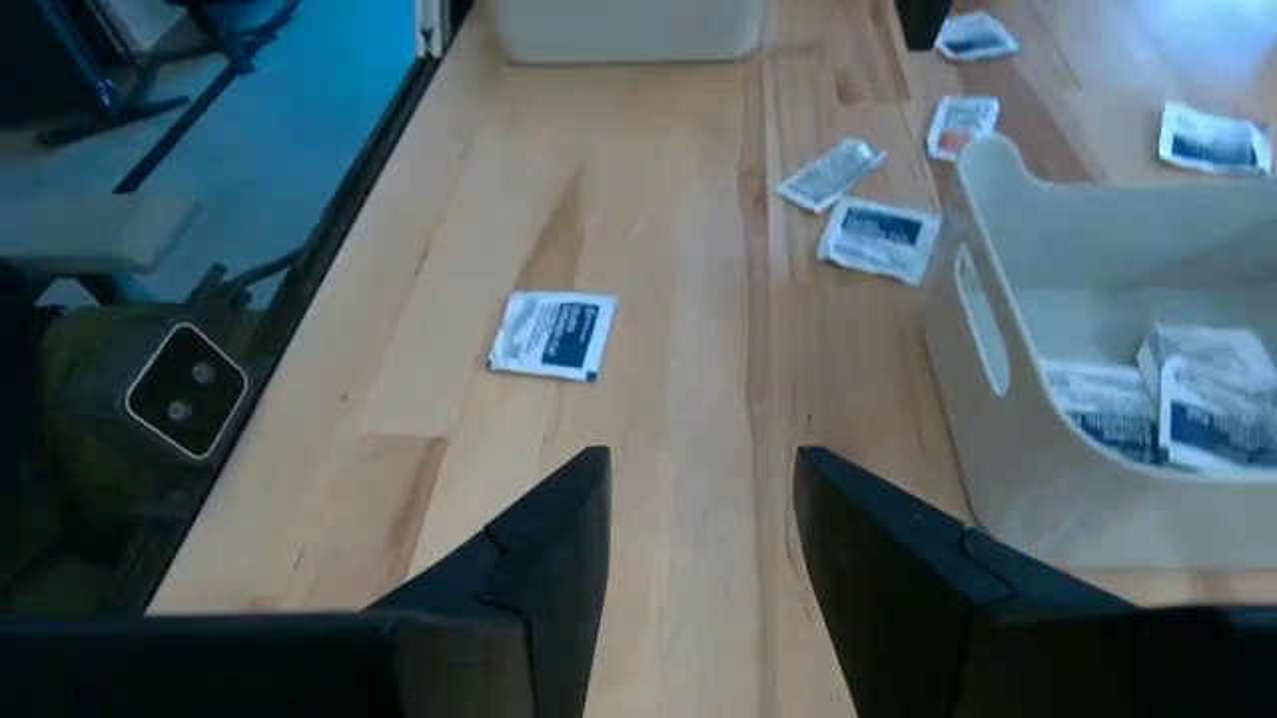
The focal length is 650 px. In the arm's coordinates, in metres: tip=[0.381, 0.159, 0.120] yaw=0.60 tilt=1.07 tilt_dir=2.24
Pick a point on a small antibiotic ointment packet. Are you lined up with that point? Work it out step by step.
Small antibiotic ointment packet: pixel (555, 322)
Spot straight below the gripper: (734, 671)
Error right in the image: about -0.071 m
Error up in the image: about 0.150 m
Image right, in the arm's axes = (cos(yaw), sin(yaw)) = (cos(0.60), sin(0.60)) = (0.825, 0.565)
Image up, in the arm's axes = (-sin(yaw), cos(yaw)) = (-0.565, 0.825)
Move = error right * image right + error up * image up = -0.071 * (0.825, 0.565) + 0.150 * (-0.565, 0.825) = (-0.143, 0.084) m
Target = tip + move = (0.381, 0.159) + (-0.143, 0.084) = (0.238, 0.243) m
Length of the move = sqrt((-0.143)^2 + 0.084^2) = 0.166 m
Lined up (within 0.02 m)? 0.166 >= 0.02, so no
